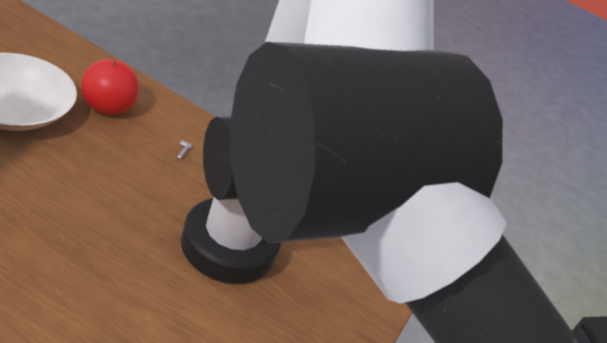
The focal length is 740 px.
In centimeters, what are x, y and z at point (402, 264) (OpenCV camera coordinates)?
(4.4, 4.1, 33.0)

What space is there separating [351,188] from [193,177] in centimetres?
69.7

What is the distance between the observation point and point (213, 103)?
2753 mm

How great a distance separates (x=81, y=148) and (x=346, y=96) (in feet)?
2.383

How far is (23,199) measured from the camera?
866mm

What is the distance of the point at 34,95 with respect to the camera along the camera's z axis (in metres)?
1.006

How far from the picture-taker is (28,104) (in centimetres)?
98.8

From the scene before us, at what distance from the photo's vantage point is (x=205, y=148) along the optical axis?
2.689 feet

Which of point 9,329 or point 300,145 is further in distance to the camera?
point 9,329

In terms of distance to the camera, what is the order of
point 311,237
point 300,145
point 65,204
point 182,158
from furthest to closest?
point 182,158, point 65,204, point 311,237, point 300,145

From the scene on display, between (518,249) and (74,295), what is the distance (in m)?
2.107

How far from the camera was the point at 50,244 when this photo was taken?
0.826 m

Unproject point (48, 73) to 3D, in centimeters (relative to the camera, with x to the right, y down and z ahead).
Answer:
(-34.9, -13.5, 101.5)

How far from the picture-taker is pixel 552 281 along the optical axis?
100.25 inches

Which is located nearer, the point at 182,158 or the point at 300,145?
the point at 300,145

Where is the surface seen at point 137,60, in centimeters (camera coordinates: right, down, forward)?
(-63.1, -42.4, 282.3)

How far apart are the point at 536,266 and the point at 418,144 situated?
242.2 cm

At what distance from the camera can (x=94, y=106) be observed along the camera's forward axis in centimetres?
100.0

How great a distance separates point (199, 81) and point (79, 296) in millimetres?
2116

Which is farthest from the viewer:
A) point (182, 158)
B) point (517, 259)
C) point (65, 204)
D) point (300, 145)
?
point (182, 158)

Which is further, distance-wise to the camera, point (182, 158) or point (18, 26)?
point (18, 26)

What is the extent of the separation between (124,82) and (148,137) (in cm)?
8.1

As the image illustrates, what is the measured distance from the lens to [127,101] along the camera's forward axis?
1003mm
